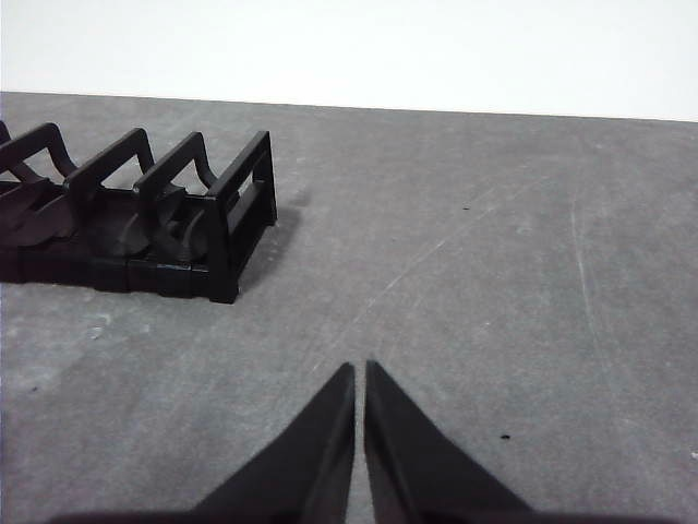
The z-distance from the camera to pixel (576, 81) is 0.653 meters.
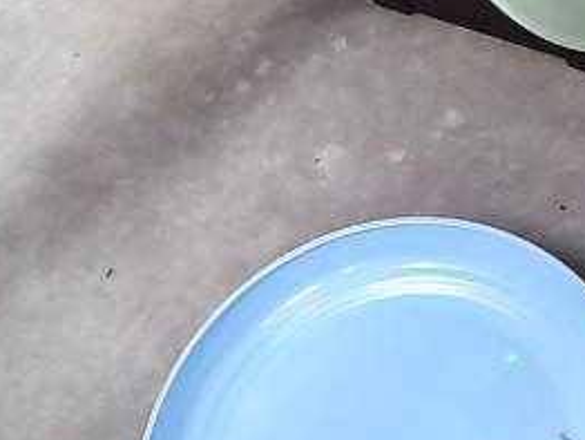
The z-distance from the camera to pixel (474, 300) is 0.393 meters.
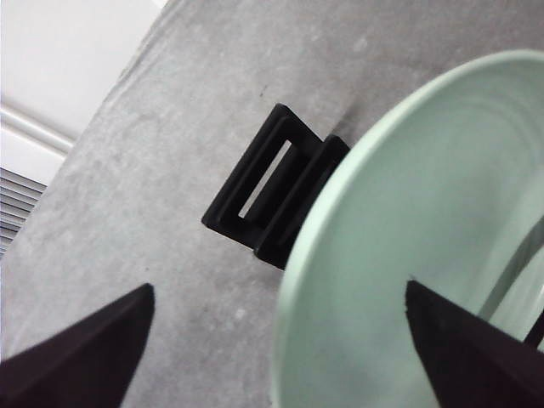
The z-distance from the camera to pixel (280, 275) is 0.342 meters.
